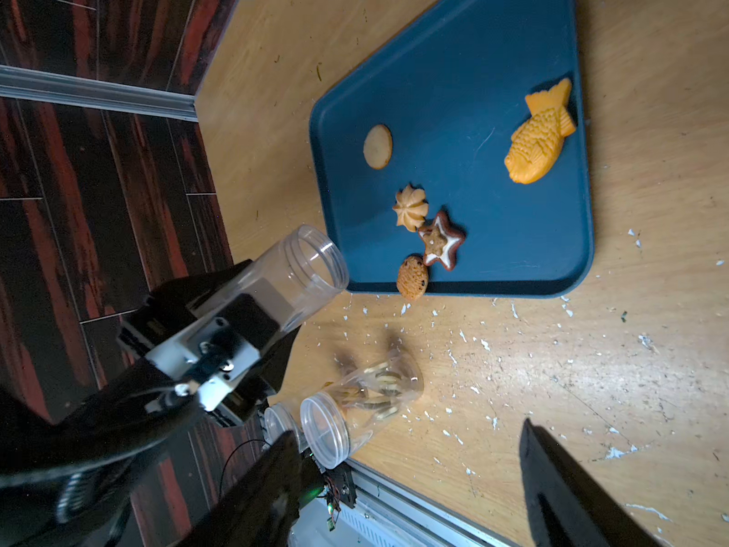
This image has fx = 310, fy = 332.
Straight-line range from the fingertips to the blue tray at (444, 84): 0.259 meters.
